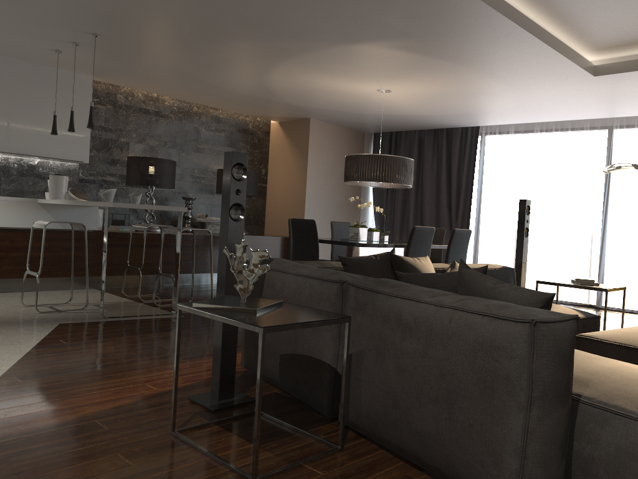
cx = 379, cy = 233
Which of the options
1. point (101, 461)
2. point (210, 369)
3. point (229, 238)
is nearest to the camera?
point (101, 461)

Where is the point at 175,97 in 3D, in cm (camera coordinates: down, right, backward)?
(-185, -276, -742)

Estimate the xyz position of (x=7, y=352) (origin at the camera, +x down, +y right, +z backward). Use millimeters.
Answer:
(745, -2337, -3446)

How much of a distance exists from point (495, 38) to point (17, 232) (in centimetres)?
514

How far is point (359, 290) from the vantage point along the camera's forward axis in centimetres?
247

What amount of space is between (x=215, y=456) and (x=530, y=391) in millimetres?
1231

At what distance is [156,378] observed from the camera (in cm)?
311

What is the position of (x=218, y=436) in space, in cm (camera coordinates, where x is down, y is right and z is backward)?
(87, -69, -236)

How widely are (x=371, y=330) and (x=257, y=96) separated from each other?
17.7ft

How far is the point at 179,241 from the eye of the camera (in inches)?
199

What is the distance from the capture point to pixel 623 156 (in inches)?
290

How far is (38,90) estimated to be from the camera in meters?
6.10

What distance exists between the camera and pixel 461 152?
859 centimetres

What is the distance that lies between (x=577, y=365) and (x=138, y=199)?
442 cm

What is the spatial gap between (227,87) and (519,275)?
162 inches

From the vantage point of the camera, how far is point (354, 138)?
9135mm

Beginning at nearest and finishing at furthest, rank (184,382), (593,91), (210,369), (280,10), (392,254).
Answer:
(184,382)
(210,369)
(392,254)
(280,10)
(593,91)

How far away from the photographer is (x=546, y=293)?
2.14 metres

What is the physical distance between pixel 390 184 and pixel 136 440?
4.35m

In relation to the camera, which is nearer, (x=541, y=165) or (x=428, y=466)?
(x=428, y=466)

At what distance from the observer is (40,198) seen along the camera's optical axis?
6.47m

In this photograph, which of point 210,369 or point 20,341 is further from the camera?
point 20,341

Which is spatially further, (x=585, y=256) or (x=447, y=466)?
(x=585, y=256)
